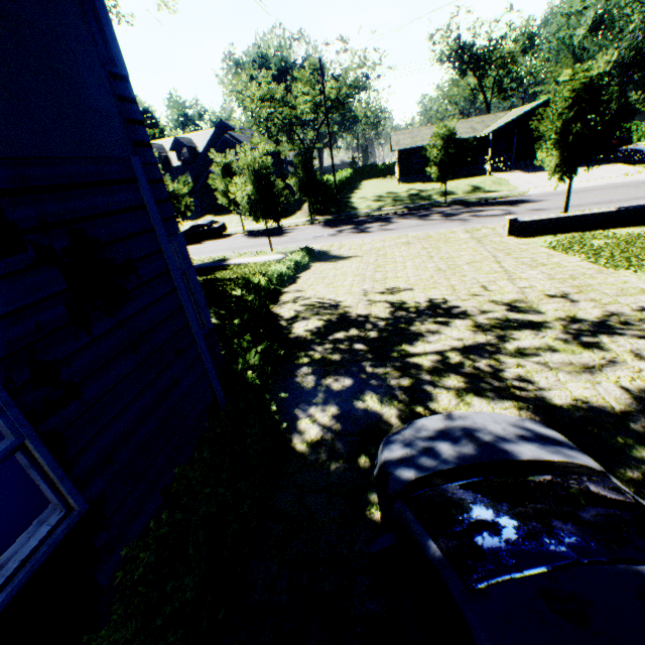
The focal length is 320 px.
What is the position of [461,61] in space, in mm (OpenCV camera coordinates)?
(25217, -47408, 58688)

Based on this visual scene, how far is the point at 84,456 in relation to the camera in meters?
2.59

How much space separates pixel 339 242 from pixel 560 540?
66.3 ft

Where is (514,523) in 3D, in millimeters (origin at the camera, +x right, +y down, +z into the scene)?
(1232, 1291, 2070)

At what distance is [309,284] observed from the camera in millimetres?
12227

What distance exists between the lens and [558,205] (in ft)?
69.2

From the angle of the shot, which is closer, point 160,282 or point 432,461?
point 432,461

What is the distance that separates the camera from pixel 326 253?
18969mm

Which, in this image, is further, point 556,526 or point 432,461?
point 432,461

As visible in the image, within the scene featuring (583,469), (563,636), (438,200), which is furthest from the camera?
(438,200)

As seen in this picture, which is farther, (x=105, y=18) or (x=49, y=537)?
(x=105, y=18)

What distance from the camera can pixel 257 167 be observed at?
61.4 ft

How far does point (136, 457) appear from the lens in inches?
122

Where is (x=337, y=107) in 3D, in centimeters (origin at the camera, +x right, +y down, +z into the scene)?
(149, -2200, 3297)

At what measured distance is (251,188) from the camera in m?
19.5

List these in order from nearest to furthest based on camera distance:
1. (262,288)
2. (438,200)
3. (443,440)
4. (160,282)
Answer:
(443,440)
(160,282)
(262,288)
(438,200)

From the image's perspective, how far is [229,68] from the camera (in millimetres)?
73438

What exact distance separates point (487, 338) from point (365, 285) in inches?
198

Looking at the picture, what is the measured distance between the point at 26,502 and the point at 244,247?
22408mm

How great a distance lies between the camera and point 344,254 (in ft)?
59.0

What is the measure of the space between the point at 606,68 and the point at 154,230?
20942 mm

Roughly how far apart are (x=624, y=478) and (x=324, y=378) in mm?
4277

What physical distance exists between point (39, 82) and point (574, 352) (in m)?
7.76
